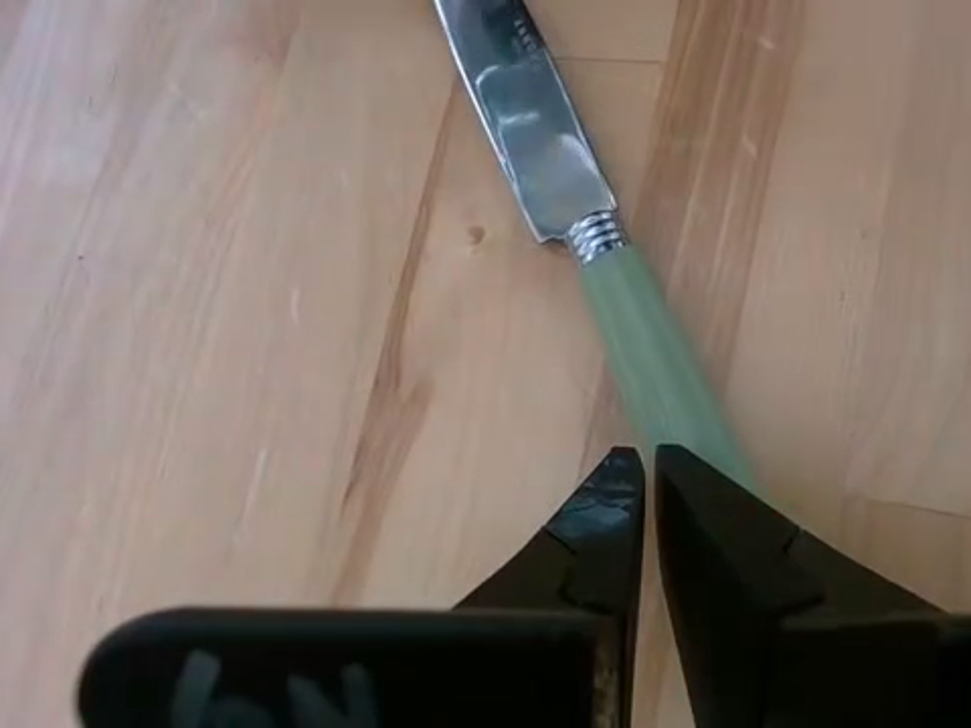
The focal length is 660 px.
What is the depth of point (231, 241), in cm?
15.2
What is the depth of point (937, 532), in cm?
10.4
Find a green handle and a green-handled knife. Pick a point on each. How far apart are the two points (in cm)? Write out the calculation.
Green handle: at (670, 403), depth ≈ 11.7 cm
Green-handled knife: at (500, 49), depth ≈ 14.0 cm
Gap across the image ≈ 8.2 cm
Depth gap = 14.0 − 11.7 = 2.3 cm
Straight-line distance = √(gap across the image² + depth gap²) = √(8.2² + 2.3²) = 8.5 cm
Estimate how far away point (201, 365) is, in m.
0.146
